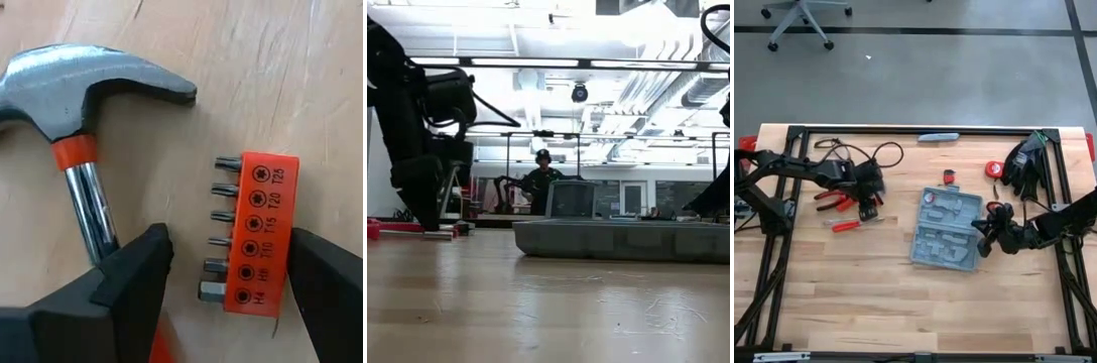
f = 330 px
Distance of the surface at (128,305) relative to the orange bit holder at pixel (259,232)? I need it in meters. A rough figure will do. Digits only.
0.04
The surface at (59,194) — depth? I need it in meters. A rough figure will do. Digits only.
0.10
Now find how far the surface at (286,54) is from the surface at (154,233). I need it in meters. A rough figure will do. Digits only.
0.07
